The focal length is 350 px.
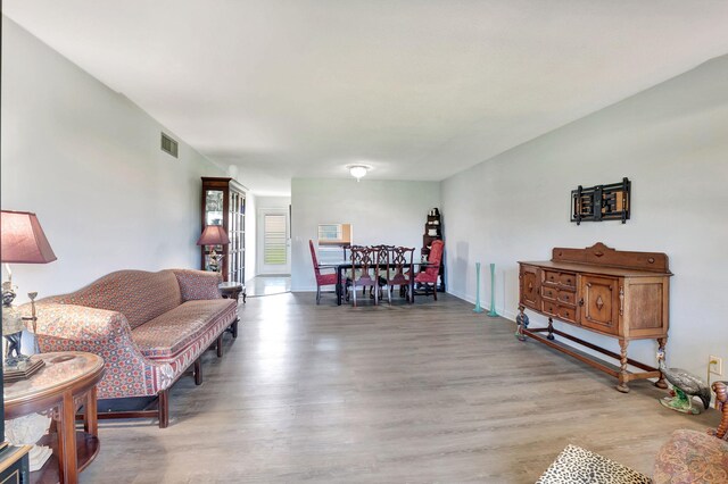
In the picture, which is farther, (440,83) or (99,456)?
(440,83)

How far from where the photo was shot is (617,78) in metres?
2.73

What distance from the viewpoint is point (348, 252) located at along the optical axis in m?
7.48

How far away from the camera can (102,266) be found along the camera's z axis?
2904 millimetres

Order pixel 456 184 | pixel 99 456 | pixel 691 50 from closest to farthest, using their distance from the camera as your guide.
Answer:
pixel 99 456 → pixel 691 50 → pixel 456 184

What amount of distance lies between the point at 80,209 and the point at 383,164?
417 centimetres

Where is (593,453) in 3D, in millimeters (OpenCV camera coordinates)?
(1307, 1210, 1976)

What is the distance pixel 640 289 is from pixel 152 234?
4.59 meters

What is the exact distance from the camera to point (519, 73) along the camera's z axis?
8.63 feet

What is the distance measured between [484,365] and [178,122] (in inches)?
158

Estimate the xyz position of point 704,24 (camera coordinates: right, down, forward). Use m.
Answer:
(2.02, -1.29, 2.06)

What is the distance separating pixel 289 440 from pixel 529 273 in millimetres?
3002

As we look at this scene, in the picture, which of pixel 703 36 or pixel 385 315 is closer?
pixel 703 36

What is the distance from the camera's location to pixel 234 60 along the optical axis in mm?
2461

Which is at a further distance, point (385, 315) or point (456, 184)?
point (456, 184)

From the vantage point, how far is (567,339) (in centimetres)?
377

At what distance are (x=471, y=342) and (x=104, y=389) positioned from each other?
334 centimetres

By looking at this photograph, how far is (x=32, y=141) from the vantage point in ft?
7.22

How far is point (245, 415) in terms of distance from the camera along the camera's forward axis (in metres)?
2.40

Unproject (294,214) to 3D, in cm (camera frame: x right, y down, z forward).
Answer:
(-145, -58, 718)

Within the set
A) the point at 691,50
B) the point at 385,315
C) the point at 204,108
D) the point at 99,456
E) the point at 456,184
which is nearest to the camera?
the point at 99,456

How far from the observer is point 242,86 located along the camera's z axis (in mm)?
2863

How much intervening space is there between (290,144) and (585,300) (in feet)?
12.3
